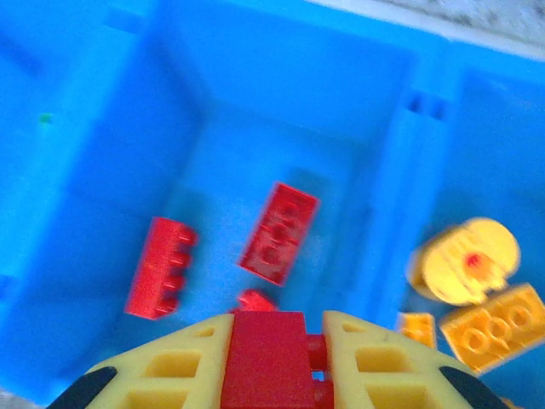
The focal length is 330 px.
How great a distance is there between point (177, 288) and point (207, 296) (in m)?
0.02

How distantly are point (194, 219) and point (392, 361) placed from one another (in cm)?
20.1

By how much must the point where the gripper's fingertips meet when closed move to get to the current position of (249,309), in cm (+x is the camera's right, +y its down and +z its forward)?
(-1.7, 3.1, 11.7)

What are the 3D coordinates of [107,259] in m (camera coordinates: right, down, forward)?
(-0.100, 0.033, 0.199)

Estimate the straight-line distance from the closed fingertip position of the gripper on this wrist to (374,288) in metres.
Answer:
0.05

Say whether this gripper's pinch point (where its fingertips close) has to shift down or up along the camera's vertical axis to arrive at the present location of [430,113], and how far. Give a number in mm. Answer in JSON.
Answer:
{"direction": "up", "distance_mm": 75}

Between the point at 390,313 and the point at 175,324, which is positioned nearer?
the point at 390,313

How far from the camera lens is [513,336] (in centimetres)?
20.6

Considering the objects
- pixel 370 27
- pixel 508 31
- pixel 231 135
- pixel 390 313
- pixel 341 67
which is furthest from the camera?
pixel 508 31

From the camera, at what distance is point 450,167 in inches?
9.25

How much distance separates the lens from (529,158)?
0.19 meters

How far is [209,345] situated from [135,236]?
0.17 meters

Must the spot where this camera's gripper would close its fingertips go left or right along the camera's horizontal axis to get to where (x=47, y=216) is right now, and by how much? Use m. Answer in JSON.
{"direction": "left", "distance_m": 0.101}

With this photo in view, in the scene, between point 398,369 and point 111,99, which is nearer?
point 398,369

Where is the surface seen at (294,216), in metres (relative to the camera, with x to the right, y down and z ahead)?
(0.014, 0.008, 0.228)

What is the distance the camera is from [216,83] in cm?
23.9

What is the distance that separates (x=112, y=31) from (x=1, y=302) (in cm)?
13.3

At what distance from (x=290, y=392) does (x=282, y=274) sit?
0.510ft

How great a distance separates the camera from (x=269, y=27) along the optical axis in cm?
16.7

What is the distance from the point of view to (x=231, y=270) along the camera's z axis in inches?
9.52

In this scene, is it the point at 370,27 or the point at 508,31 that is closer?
the point at 370,27

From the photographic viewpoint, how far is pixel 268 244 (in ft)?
0.74

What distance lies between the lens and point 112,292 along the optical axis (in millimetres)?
217

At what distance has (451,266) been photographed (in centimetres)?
20.5

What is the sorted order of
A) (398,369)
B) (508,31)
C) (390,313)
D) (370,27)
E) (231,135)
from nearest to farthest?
(398,369) → (390,313) → (370,27) → (231,135) → (508,31)

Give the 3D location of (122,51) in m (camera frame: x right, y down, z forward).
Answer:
(-0.074, -0.075, 0.161)

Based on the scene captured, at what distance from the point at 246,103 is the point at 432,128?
0.15 metres
